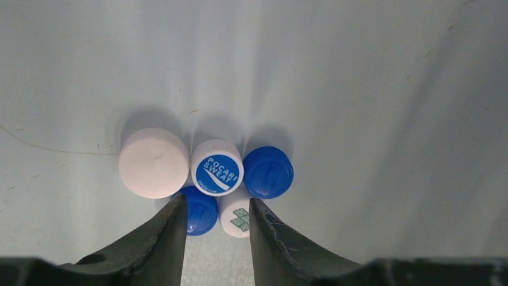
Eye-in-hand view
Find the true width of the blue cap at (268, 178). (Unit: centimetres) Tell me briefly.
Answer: Looks like 2.9 centimetres.
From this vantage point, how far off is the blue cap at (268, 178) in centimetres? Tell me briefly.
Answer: 17.5 centimetres from the camera.
